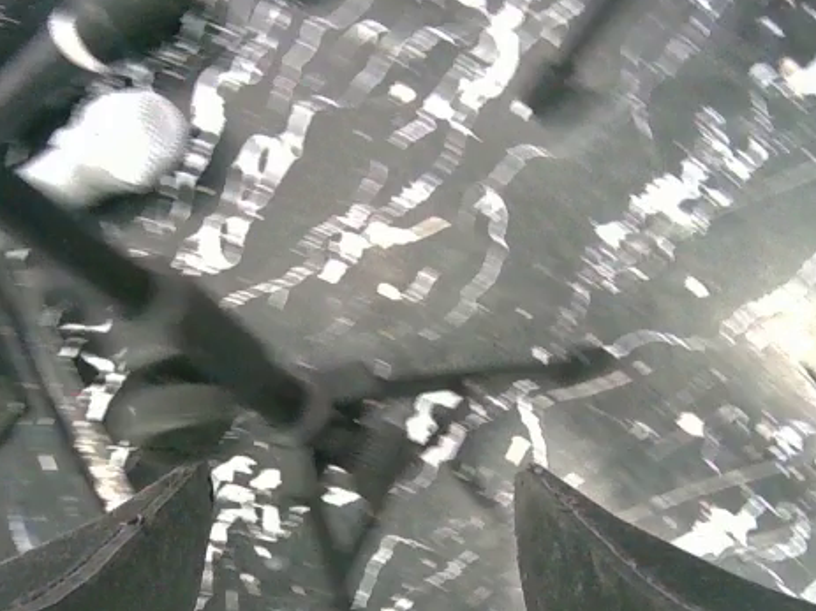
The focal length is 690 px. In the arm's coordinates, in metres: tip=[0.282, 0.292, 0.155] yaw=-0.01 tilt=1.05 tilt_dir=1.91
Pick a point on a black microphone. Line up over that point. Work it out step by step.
Black microphone: at (126, 7)
Spot straight below the gripper: (550, 467)
Error right in the picture ≈ -0.207 m
Error up in the picture ≈ 0.240 m
Picture right, in the arm's axes = (cos(yaw), sin(yaw)) = (cos(-0.01), sin(-0.01)) = (1.000, -0.010)
Picture up, in the arm's axes = (-sin(yaw), cos(yaw)) = (0.010, 1.000)
Move = error right × picture right + error up × picture up = -0.207 × (1.000, -0.010) + 0.240 × (0.010, 1.000) = (-0.205, 0.242) m
New position = tip + move = (0.282, 0.292) + (-0.205, 0.242) = (0.077, 0.534) m
Distance to move = √((-0.205)² + 0.242²) = 0.317 m
Lined up before moving (within 0.02 m)? 0.317 ≥ 0.02, so no
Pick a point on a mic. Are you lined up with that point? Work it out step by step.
Mic: at (126, 136)
Spot straight below the gripper: (550, 467)
Error right in the picture ≈ -0.203 m
Error up in the picture ≈ 0.167 m
Picture right, in the arm's axes = (cos(yaw), sin(yaw)) = (cos(-0.01), sin(-0.01)) = (1.000, -0.010)
Picture up, in the arm's axes = (-sin(yaw), cos(yaw)) = (0.010, 1.000)
Move = error right × picture right + error up × picture up = -0.203 × (1.000, -0.010) + 0.167 × (0.010, 1.000) = (-0.201, 0.169) m
New position = tip + move = (0.282, 0.292) + (-0.201, 0.169) = (0.081, 0.461) m
Distance to move = √((-0.201)² + 0.169²) = 0.263 m
Lined up (within 0.02 m)? 0.263 ≥ 0.02, so no
